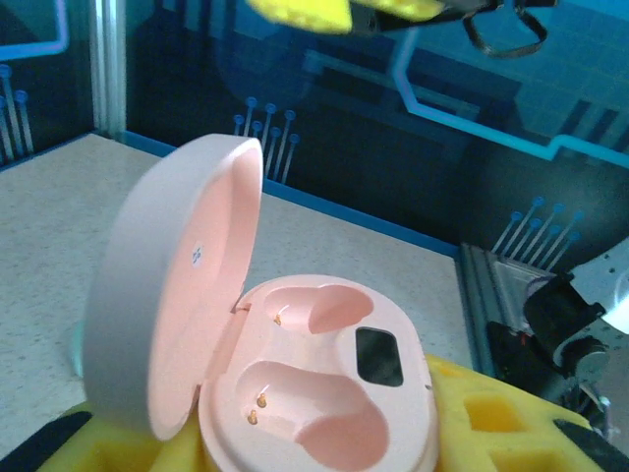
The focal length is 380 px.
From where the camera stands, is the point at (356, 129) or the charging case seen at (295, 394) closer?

charging case seen at (295, 394)

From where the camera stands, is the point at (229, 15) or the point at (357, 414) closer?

point at (357, 414)

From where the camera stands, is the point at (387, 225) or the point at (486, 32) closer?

point at (486, 32)

